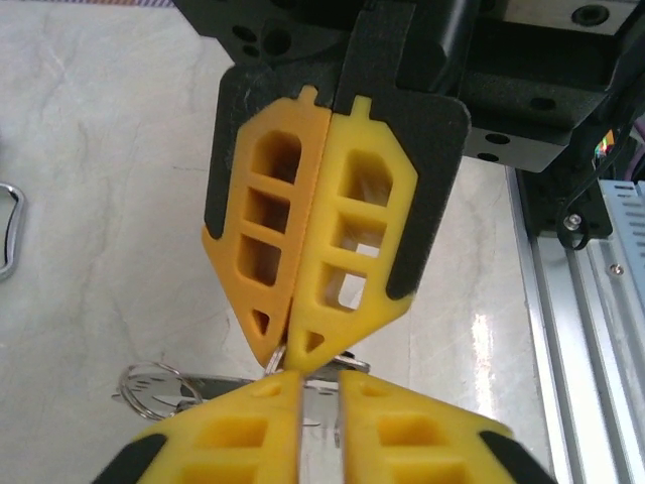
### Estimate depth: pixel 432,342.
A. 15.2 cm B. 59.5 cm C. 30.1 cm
C. 30.1 cm

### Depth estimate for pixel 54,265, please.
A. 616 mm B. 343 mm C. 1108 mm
B. 343 mm

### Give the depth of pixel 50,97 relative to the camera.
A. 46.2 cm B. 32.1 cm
A. 46.2 cm

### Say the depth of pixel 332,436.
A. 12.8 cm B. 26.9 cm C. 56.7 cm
B. 26.9 cm

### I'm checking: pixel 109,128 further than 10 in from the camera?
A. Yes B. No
A. Yes

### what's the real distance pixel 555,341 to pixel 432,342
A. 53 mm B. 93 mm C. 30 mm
B. 93 mm

